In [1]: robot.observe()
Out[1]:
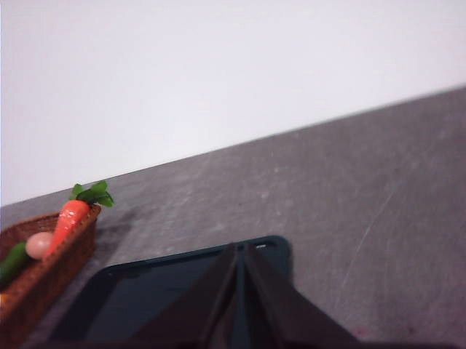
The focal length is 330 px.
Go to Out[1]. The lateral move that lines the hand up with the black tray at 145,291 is 10.8 cm left.
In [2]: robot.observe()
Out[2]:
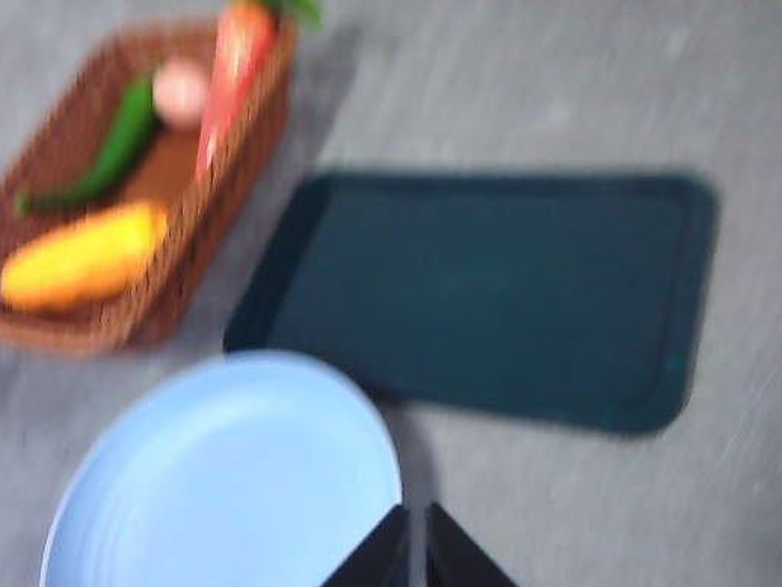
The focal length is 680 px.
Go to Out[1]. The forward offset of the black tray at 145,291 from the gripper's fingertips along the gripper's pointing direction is 20.1 cm.
